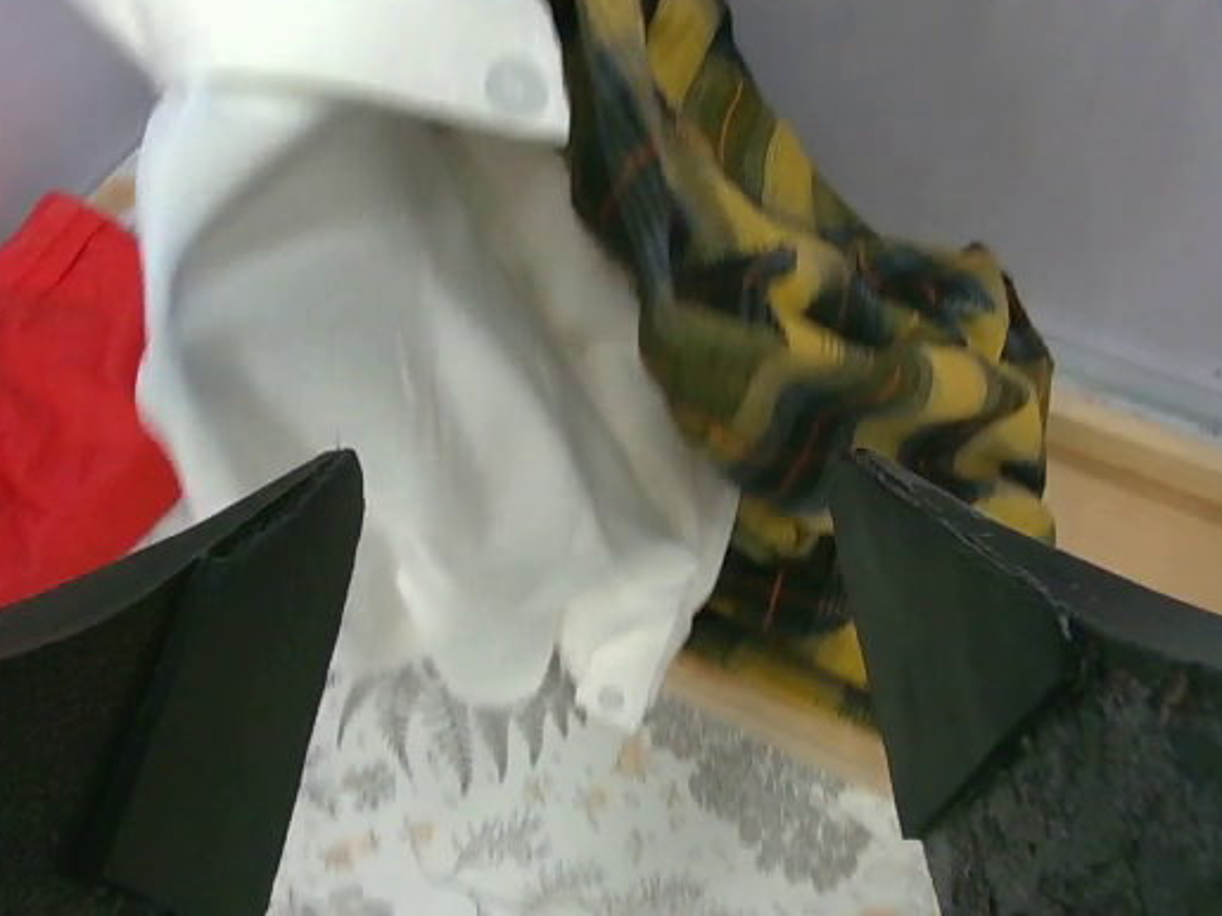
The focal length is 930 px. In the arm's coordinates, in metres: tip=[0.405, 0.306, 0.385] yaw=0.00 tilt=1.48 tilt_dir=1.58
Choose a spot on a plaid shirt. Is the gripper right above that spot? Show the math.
Plaid shirt: pixel (805, 335)
Spot straight below the gripper: (636, 825)
Gap right in the image ≈ 0.046 m
Gap up in the image ≈ 0.059 m
Image right, in the arm's axes = (cos(yaw), sin(yaw)) = (cos(0.00), sin(0.00)) = (1.000, 0.000)
Image up, in the arm's axes = (-sin(yaw), cos(yaw)) = (0.000, 1.000)
Move = gap right × image right + gap up × image up = 0.046 × (1.000, 0.000) + 0.059 × (0.000, 1.000) = (0.046, 0.059) m
Goal = tip + move = (0.405, 0.306) + (0.046, 0.059) = (0.451, 0.365) m
Distance to move = √(0.046² + 0.059²) = 0.075 m
Lined up (within 0.02 m)? 0.075 ≥ 0.02, so no
